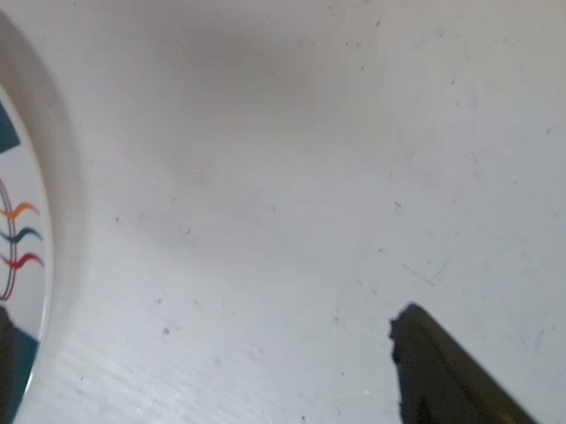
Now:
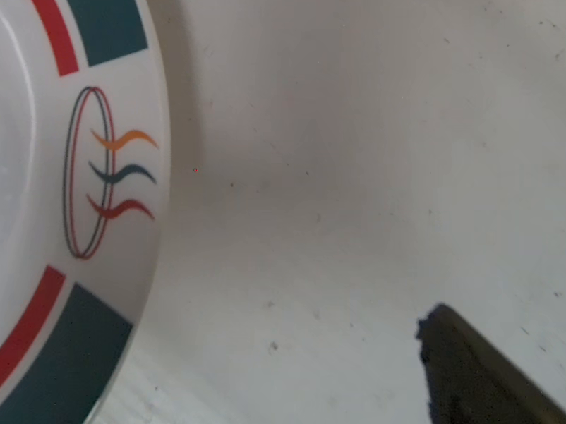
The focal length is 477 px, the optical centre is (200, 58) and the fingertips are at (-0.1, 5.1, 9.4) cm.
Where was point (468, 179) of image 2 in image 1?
[302, 178]
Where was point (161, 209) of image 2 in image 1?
[48, 258]
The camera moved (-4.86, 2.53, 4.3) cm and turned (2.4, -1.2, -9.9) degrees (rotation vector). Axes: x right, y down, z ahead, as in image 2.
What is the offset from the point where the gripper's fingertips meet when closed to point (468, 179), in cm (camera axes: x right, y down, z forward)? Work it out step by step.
Match in image 1: (302, 178)
Lens distortion: small
Corrected for the turn = (302, 178) rotated by (-2.4, 1.2, 9.9) degrees = (289, 217)
Disparity in x = 289 - 468 = -179 px
Pixels from centre = 289 - 200 = 89 px
Depth = (focal length · move right - pixels from centre · move ahead) / disparity = (477 · (-4.86) - 89 · 4.3) / (-179) = (-2318.22 - 382.7) / (-179) = -2700.92 / (-179) = 15.1 cm
Right of the camera ≈ 8.5 cm
Down from the camera ≈ 3.6 cm
From the fingertips = (right, down, depth) - fingertips = (8.5, 3.6, 15.1) - (-0.1, 5.1, 9.4) = (8.6, -1.5, 5.7) cm
Is that point where the fingertips would close? no
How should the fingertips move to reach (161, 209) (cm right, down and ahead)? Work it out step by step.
Match in image 1: (48, 258)
Lens distortion: small
Corrected for the turn = (48, 258) rotated by (-2.4, 1.2, 9.9) degrees = (22, 251)
Disparity in x = 22 - 161 = -139 px
Pixels from centre = 22 - 200 = -178 px
Depth = (focal length · move right - pixels from centre · move ahead) / disparity = (477 · (-4.86) - (-178) · 4.3) / (-139) = (-2318.22 - (-765.4)) / (-139) = -1552.82 / (-139) = 11.2 cm
Right of the camera ≈ -0.9 cm
Down from the camera ≈ 3.3 cm
From the fingertips = (right, down, depth) - fingertips = (-0.9, 3.3, 11.2) - (-0.1, 5.1, 9.4) = (-0.8, -1.8, 1.8) cm
Is that point where the fingertips would close? no
